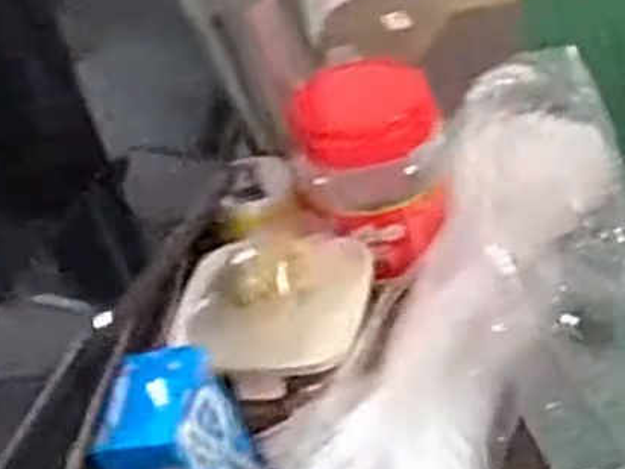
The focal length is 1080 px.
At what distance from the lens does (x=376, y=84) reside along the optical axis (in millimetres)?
674

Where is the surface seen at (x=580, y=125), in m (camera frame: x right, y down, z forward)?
(0.189, -0.078, 0.759)

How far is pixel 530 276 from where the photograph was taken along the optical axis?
61.8cm

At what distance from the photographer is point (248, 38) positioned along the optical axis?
0.691 m

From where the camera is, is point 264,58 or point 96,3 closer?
point 264,58

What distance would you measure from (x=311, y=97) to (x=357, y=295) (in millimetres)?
130

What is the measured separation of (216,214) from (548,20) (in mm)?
377

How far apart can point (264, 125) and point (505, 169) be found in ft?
0.519

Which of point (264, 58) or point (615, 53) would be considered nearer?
point (264, 58)

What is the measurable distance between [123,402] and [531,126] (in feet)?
1.183

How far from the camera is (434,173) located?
700 mm

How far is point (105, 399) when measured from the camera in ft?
1.789

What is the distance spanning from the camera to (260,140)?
72.5cm

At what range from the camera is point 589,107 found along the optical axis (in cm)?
78.2

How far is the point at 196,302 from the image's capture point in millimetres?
639

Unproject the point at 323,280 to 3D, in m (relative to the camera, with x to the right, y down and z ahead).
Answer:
(0.007, 0.027, 0.634)

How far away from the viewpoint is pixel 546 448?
547 millimetres

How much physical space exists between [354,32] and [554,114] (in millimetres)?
289

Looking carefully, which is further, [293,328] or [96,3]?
[96,3]

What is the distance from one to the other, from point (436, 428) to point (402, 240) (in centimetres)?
16.5

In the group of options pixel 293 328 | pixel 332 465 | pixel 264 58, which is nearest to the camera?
pixel 332 465

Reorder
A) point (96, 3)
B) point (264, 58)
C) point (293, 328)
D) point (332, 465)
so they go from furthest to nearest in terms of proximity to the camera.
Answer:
point (96, 3) > point (264, 58) > point (293, 328) > point (332, 465)

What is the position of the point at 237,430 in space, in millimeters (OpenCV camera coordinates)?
(-39, 102, 571)
